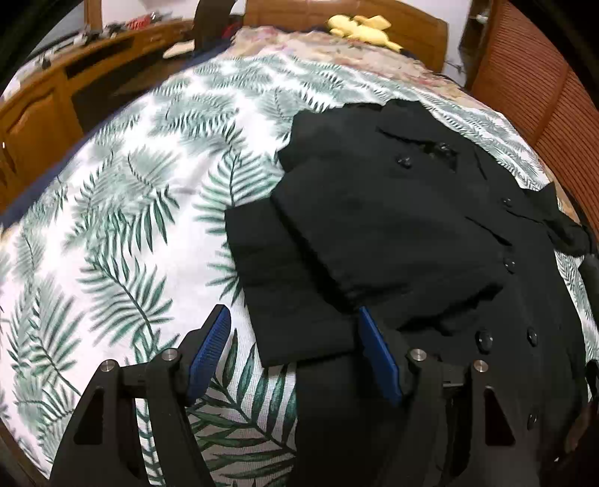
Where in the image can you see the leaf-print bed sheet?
(131, 224)

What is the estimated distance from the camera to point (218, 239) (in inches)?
6.22

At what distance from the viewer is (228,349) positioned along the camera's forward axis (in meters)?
0.12

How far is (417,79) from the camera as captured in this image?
683mm

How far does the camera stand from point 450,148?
281 mm

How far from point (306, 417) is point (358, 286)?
78 mm

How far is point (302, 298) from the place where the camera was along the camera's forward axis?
0.13 meters

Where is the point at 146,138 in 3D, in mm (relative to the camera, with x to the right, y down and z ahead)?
(-195, -152, 233)

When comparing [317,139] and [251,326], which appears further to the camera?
[317,139]

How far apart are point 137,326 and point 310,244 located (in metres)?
0.12

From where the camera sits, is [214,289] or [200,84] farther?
[200,84]

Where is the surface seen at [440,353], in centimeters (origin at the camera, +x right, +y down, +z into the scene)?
(9.4, 6.4, 11.7)

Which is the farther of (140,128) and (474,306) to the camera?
(140,128)

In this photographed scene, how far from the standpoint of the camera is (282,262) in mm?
142

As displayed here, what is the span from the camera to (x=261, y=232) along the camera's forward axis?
15.2cm

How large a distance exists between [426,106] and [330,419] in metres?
0.64

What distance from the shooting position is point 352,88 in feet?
1.28

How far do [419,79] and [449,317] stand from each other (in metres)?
1.07
